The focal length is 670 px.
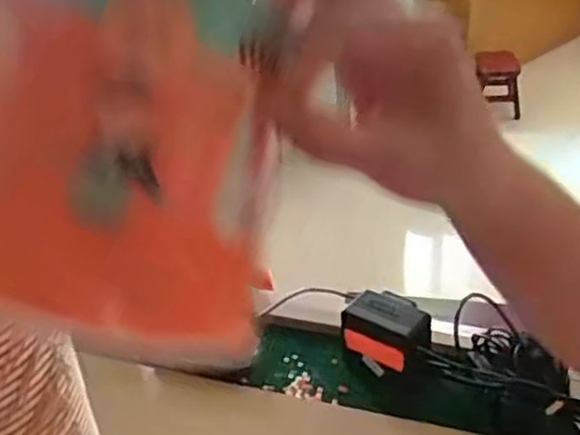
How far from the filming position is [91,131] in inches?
8.53

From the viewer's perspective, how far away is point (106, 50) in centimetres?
21.7

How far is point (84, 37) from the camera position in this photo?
0.22 metres

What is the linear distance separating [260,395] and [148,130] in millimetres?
458

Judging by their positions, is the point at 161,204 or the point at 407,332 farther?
the point at 407,332

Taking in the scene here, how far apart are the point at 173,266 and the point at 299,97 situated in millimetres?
78

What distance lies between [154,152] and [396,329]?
0.45 m

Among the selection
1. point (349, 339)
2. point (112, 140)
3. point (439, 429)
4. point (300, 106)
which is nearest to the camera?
point (112, 140)

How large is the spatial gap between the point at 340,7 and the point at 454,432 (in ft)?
1.48

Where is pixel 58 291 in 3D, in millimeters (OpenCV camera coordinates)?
(-73, 23, 208)

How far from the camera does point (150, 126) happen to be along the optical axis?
223 mm

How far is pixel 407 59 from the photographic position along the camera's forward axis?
25.9 cm

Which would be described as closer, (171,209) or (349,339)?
(171,209)

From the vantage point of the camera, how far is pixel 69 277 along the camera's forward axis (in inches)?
8.17

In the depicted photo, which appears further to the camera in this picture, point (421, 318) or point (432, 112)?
point (421, 318)

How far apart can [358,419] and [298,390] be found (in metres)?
0.08

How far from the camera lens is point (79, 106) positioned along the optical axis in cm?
21.6

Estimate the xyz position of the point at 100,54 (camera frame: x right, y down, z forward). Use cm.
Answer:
(-6.2, -5.3, 21.6)

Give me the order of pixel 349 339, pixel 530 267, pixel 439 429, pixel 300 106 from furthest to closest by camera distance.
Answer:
pixel 349 339 > pixel 439 429 > pixel 530 267 > pixel 300 106

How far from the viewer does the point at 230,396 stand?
620 millimetres

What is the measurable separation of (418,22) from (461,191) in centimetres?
7.0

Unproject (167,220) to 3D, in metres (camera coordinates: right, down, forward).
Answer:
(-0.042, 0.001, 0.228)

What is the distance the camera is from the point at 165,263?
0.741 ft
